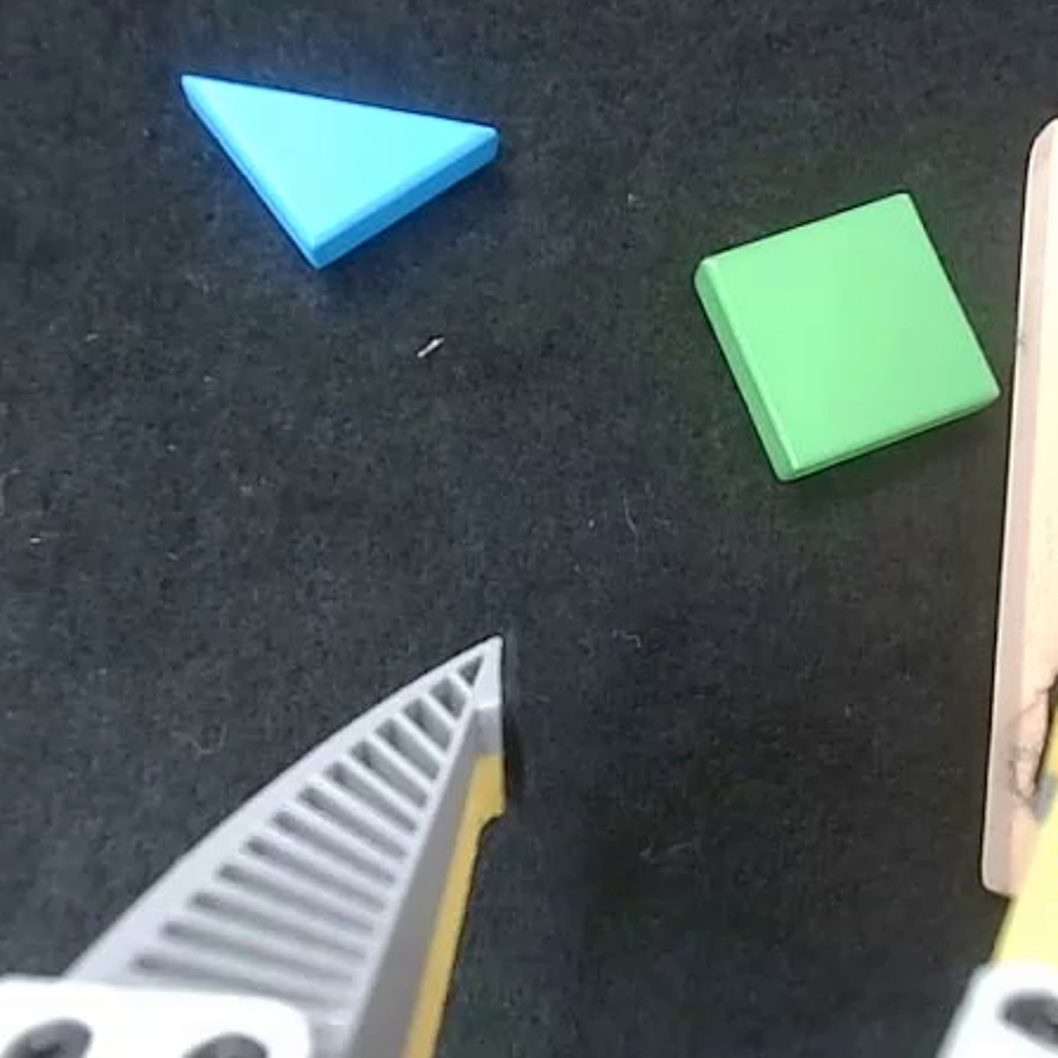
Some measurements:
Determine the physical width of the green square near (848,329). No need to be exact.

36 mm

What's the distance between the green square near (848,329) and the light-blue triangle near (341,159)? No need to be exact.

80 mm

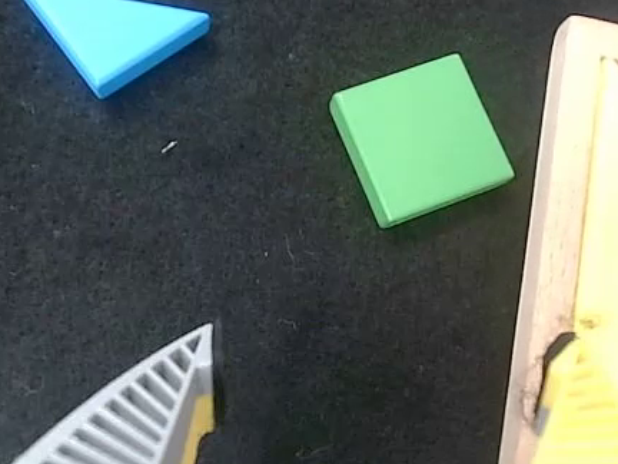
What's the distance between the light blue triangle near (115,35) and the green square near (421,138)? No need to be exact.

79 mm

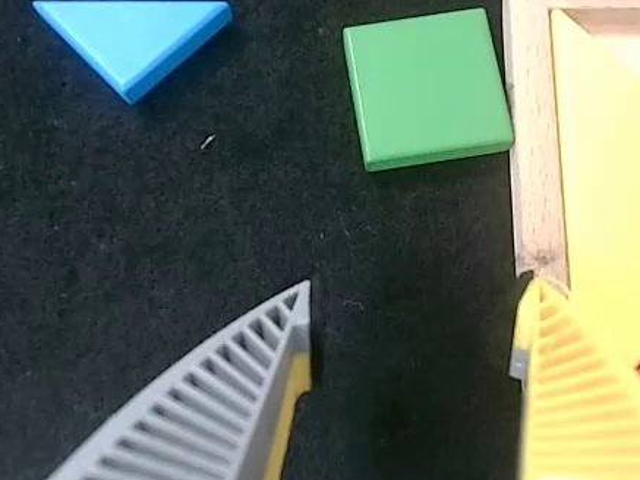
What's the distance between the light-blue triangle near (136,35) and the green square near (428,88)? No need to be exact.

71 mm

